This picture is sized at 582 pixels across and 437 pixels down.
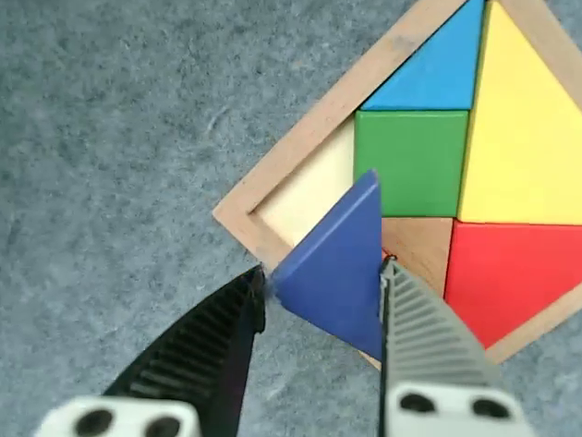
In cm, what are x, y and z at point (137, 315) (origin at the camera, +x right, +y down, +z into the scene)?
(-6.5, 4.1, 17.8)

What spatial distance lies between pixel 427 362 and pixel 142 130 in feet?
0.401

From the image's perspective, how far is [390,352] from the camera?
0.291 feet

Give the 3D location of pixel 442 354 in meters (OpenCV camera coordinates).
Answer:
(0.031, 0.028, 0.087)

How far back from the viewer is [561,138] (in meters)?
0.134

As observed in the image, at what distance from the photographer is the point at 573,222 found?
142 millimetres

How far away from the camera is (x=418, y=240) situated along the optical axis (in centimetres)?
14.8

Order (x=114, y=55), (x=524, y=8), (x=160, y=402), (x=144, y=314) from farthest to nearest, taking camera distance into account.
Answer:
1. (x=144, y=314)
2. (x=114, y=55)
3. (x=524, y=8)
4. (x=160, y=402)

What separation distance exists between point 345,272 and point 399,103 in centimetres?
5.6

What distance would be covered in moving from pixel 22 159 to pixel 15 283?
54mm

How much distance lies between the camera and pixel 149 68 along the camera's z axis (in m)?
0.145

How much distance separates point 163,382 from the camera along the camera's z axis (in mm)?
84

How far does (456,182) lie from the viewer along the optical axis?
0.140 metres

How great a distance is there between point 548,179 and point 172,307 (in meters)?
0.149

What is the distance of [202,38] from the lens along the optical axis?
0.141 metres

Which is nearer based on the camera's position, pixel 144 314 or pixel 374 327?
pixel 374 327

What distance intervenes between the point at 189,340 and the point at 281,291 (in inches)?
1.63

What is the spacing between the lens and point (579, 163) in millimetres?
136

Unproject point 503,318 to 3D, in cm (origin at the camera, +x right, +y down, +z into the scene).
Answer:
(7.9, 3.7, 15.5)

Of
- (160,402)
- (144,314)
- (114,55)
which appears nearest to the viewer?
(160,402)

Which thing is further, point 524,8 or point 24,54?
point 24,54

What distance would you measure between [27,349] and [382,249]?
16.3 cm
